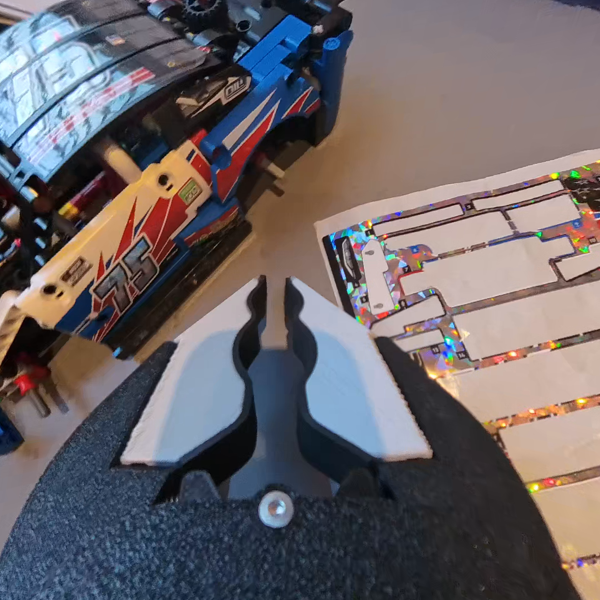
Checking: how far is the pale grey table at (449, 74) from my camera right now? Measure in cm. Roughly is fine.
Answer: 20 cm
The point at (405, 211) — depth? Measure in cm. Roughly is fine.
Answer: 17 cm
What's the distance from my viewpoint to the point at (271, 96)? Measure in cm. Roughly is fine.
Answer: 14 cm
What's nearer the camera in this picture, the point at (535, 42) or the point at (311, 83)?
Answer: The point at (311, 83)
